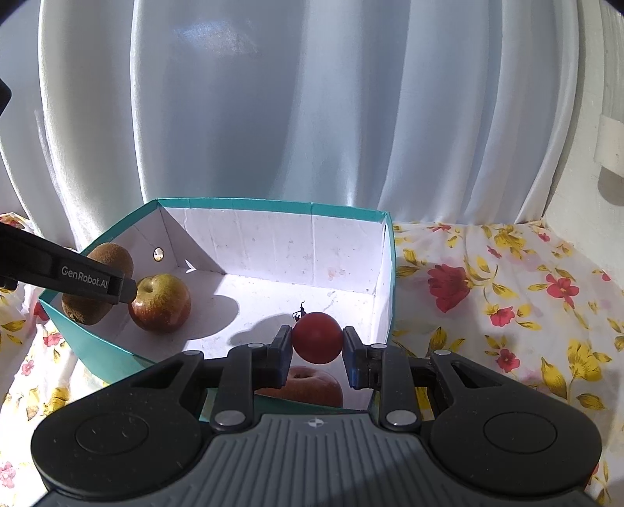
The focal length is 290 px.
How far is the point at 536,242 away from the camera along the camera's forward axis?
42.8 centimetres

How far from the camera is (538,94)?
32.3cm

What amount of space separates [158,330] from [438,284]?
33.2 centimetres

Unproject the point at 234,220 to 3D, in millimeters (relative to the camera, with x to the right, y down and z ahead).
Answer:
(-91, -48, 319)

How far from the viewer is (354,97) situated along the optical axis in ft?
1.054

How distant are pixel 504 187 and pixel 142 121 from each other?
0.572 meters

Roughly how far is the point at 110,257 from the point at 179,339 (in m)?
0.133

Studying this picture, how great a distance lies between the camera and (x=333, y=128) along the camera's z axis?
1.148 ft

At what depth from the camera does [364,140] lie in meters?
0.360

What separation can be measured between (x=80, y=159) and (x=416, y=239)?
0.512 meters

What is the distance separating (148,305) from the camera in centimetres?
25.3

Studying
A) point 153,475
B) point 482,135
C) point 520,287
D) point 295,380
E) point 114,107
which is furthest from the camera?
point 482,135

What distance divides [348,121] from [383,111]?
5.0cm

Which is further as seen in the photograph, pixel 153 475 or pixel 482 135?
pixel 482 135

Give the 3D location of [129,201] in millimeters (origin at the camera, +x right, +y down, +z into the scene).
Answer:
(-268, -89, 352)

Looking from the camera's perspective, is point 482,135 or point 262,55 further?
point 482,135

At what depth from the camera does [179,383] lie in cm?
6.7

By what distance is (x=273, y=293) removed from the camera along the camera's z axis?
0.340 metres

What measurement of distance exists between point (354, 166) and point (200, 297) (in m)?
0.265

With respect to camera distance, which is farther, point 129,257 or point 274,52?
point 274,52

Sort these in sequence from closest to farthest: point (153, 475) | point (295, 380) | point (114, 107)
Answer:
point (153, 475), point (295, 380), point (114, 107)

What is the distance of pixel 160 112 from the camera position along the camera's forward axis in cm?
28.1

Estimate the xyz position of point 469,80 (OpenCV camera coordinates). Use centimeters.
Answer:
(21.3, -25.2, 30.4)
